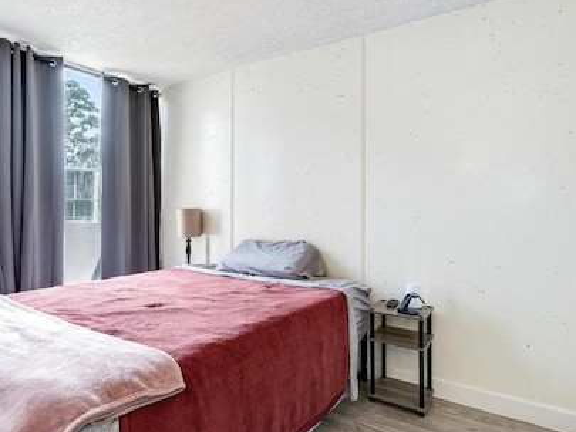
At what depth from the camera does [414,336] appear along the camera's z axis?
2496 millimetres

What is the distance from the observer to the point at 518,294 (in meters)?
2.30

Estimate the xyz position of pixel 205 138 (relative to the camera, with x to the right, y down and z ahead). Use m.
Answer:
(-0.82, -0.77, 3.76)

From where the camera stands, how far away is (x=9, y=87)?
284 centimetres

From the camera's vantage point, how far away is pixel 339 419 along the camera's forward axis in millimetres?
2262

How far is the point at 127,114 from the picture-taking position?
12.4 feet

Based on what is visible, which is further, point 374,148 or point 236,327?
point 374,148

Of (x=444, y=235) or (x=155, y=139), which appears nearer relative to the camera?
(x=444, y=235)

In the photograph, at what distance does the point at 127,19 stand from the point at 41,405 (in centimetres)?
245

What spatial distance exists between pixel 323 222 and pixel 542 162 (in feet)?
4.85

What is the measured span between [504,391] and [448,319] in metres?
0.49

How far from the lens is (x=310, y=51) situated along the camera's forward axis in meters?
3.05

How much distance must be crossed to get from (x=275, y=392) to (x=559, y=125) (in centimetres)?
209

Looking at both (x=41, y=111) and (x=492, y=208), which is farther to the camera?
(x=41, y=111)

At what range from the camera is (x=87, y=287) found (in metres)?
2.43

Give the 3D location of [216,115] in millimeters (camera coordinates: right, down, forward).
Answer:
(-686, -969, 3661)

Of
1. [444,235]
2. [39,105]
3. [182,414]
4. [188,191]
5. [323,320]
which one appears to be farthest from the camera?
[188,191]

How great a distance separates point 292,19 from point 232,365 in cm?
222

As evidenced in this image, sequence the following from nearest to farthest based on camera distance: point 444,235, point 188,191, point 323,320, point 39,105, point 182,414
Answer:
point 182,414 → point 323,320 → point 444,235 → point 39,105 → point 188,191

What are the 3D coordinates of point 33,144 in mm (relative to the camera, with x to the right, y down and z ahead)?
(-2013, -570, 2997)

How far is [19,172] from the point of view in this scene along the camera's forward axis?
116 inches

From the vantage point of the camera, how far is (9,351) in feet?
4.30

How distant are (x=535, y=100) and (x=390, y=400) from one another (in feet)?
6.53
